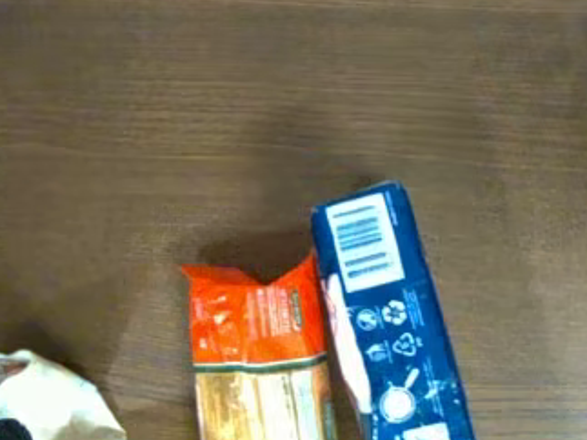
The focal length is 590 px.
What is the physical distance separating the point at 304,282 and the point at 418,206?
3.68 inches

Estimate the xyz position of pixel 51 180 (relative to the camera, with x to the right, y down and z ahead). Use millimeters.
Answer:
(-162, -26, 419)

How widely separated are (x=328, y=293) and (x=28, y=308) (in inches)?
8.64

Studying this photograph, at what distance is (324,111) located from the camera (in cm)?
39.2

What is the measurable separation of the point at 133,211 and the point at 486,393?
0.258 meters

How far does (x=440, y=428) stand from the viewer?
287 mm

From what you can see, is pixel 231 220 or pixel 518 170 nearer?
pixel 518 170

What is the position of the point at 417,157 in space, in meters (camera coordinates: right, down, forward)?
(0.081, -0.040, 0.379)

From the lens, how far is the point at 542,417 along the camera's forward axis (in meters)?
0.347

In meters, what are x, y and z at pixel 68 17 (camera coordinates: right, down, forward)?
(-0.154, -0.140, 0.431)

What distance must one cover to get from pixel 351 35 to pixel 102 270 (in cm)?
22.7

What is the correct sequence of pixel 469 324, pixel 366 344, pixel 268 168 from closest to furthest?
pixel 366 344 → pixel 469 324 → pixel 268 168

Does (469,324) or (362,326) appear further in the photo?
(469,324)

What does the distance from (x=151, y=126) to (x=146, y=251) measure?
8.4cm

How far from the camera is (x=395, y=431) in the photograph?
0.957 ft

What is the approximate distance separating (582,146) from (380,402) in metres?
0.209

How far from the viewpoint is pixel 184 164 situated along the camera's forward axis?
0.405 metres

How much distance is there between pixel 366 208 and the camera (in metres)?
0.305

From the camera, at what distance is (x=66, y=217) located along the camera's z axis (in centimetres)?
41.4

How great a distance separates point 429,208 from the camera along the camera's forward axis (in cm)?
37.3

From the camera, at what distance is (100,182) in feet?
1.355

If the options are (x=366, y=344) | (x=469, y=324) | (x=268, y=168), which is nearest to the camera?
(x=366, y=344)
